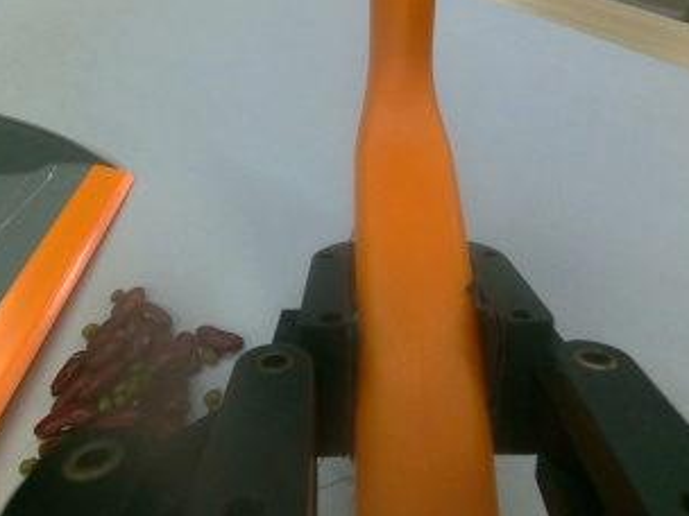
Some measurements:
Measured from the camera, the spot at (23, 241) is 20 centimeters away.
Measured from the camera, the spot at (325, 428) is 8 centimeters away.
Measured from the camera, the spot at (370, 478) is 7 centimeters away.
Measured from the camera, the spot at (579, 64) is 27 centimeters away.
